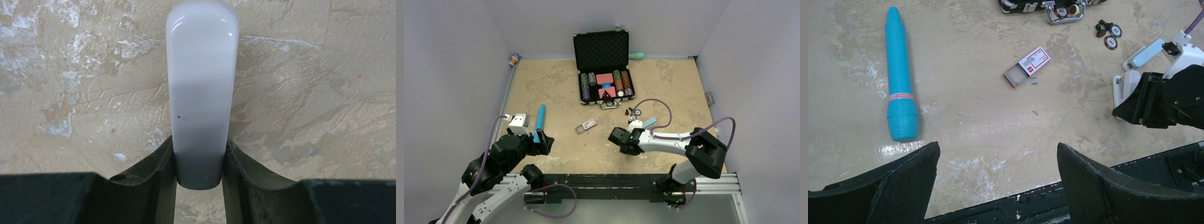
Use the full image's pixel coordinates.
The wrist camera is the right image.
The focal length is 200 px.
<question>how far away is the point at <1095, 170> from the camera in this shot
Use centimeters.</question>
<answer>9.1 cm.</answer>
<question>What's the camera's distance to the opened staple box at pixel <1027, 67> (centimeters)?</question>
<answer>40.3 cm.</answer>
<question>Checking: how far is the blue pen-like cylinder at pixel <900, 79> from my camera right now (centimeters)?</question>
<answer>31.3 cm.</answer>
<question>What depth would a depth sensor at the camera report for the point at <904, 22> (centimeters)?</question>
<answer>36.8 cm.</answer>
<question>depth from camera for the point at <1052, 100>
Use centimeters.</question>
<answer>42.1 cm.</answer>
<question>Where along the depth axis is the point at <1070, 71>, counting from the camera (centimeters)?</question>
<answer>44.9 cm.</answer>
